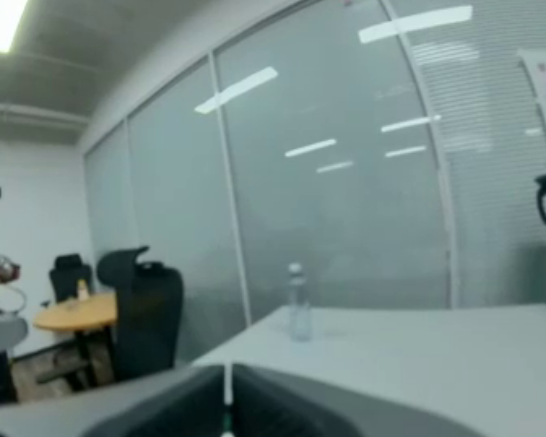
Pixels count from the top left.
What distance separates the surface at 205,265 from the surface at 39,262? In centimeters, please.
It comes to 220.2 cm.
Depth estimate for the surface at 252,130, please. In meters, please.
The camera is 1.415 m from the surface at 252,130.
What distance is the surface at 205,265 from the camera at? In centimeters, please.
Estimated at 159.7 cm.
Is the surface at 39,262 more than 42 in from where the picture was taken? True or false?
true
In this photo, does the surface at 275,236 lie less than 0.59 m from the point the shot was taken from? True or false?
false
